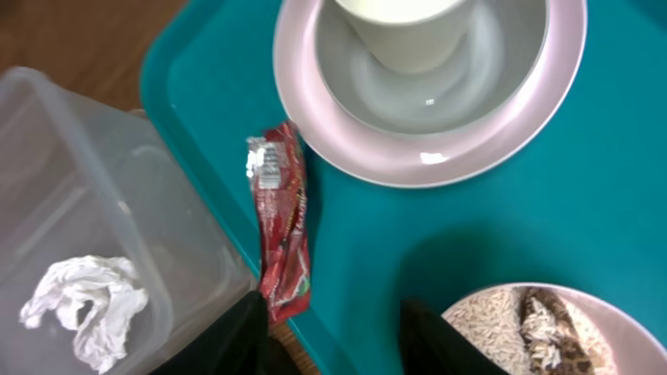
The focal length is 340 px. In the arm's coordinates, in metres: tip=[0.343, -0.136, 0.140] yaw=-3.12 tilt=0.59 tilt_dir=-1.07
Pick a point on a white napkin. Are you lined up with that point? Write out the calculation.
White napkin: at (94, 279)
Spot straight below the gripper: (393, 251)
Offset right in the image ≈ -0.244 m
Offset up in the image ≈ -0.033 m
Image right, in the arm's axes = (cos(yaw), sin(yaw)) = (cos(-3.12), sin(-3.12)) = (-1.000, -0.022)
Image up, in the arm's axes = (-sin(yaw), cos(yaw)) = (0.022, -1.000)
Move = offset right * image right + offset up * image up = -0.244 * (-1.000, -0.022) + (-0.033) * (0.022, -1.000) = (0.243, 0.038) m
Target = tip + move = (0.343, -0.136) + (0.243, 0.038) = (0.586, -0.098) m
Distance to move = sqrt(0.243^2 + 0.038^2) = 0.246 m
Lined up (within 0.02 m)? 0.246 >= 0.02, so no
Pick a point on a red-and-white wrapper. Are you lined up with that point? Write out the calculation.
Red-and-white wrapper: at (276, 167)
Spot straight below the gripper: (393, 251)
Offset right in the image ≈ -0.073 m
Offset up in the image ≈ 0.056 m
Image right, in the arm's axes = (cos(yaw), sin(yaw)) = (cos(-3.12), sin(-3.12)) = (-1.000, -0.022)
Image up, in the arm's axes = (-sin(yaw), cos(yaw)) = (0.022, -1.000)
Move = offset right * image right + offset up * image up = -0.073 * (-1.000, -0.022) + 0.056 * (0.022, -1.000) = (0.074, -0.054) m
Target = tip + move = (0.343, -0.136) + (0.074, -0.054) = (0.417, -0.190) m
Distance to move = sqrt(0.074^2 + (-0.054)^2) = 0.092 m
Lined up (within 0.02 m)? 0.092 >= 0.02, so no
